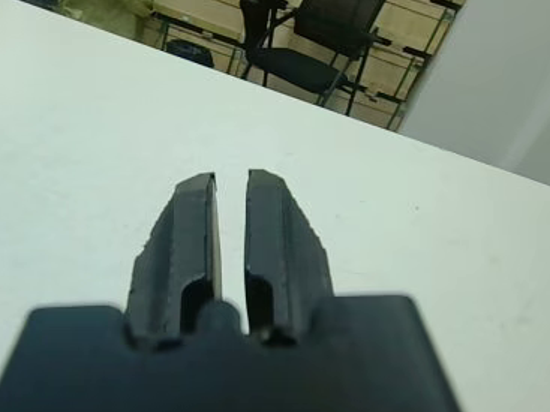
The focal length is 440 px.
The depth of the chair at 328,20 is 93.6 inches.
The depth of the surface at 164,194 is 13.6 inches.
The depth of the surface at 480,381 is 11.4 inches.
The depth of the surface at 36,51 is 19.5 inches.
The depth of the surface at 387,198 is 18.5 inches.
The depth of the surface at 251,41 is 92.5 inches.
